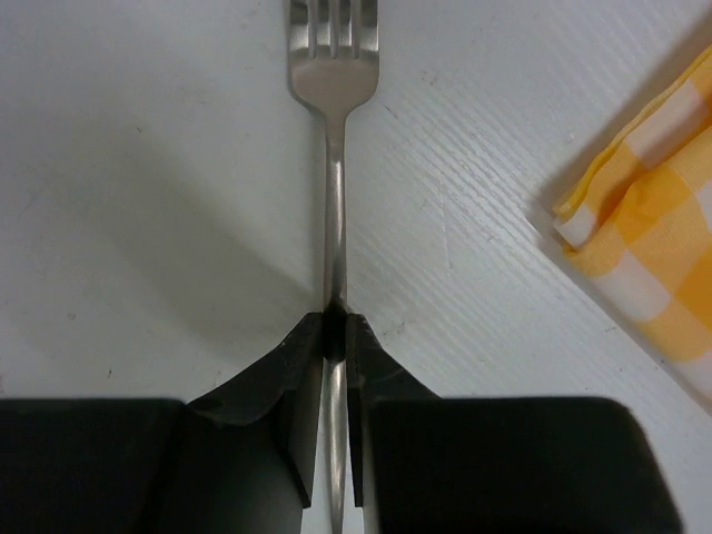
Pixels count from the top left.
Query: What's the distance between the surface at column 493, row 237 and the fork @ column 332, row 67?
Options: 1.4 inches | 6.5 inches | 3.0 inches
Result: 3.0 inches
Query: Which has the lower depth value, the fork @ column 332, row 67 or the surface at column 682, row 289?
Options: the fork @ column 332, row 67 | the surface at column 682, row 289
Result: the fork @ column 332, row 67
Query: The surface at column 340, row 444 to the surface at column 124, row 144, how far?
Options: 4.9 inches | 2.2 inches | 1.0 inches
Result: 4.9 inches
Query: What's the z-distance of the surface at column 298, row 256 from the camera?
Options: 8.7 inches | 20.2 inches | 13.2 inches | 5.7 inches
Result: 5.7 inches
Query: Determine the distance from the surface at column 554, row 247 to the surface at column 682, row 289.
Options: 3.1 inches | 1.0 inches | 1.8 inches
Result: 1.8 inches
